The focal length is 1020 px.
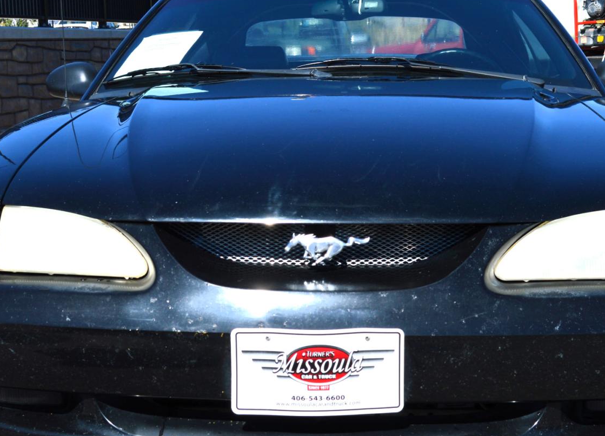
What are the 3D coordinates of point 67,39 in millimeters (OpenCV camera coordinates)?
(-2646, -2007, 11655)

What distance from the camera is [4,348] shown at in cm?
207

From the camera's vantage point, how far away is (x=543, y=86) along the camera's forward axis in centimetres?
302

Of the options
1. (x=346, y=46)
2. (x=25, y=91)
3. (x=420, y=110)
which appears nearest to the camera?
(x=420, y=110)

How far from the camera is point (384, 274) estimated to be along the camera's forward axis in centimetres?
202

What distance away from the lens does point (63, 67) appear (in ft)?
11.9

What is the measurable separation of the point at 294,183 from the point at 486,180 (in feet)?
1.31

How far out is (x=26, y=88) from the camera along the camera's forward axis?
10.2 m

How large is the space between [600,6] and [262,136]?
57.0 feet

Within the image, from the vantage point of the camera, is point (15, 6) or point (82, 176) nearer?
point (82, 176)

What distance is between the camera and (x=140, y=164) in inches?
88.2

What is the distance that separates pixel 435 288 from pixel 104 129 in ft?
3.22

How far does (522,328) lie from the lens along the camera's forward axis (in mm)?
1952

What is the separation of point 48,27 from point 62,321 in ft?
31.5

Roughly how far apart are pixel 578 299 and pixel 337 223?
494 mm

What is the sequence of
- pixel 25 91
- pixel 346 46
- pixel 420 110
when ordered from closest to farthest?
pixel 420 110 → pixel 346 46 → pixel 25 91

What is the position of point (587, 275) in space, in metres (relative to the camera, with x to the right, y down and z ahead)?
(0.57, 0.11, 2.02)

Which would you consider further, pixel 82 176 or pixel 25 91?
pixel 25 91

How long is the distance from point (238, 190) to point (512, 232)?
0.56m

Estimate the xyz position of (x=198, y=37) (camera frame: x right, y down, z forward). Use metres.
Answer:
(-0.35, -0.60, 3.44)

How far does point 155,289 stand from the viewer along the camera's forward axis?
2027 millimetres

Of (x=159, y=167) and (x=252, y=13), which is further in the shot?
(x=252, y=13)

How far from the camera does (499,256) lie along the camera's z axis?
2.01 m
